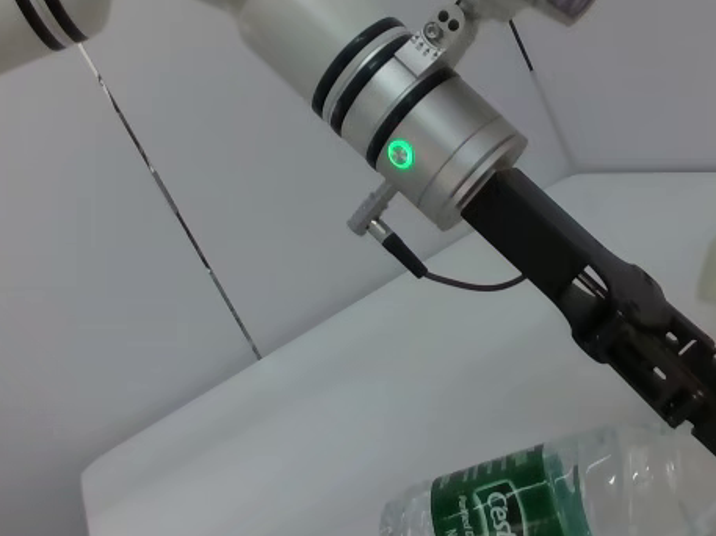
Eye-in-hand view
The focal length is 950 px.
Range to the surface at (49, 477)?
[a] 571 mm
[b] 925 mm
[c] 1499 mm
[b] 925 mm

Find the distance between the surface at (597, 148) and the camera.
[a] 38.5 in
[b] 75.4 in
[a] 38.5 in

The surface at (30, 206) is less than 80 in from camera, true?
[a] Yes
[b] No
[a] Yes

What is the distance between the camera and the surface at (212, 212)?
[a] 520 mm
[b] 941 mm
[b] 941 mm

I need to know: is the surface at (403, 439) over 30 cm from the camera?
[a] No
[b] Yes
[b] Yes

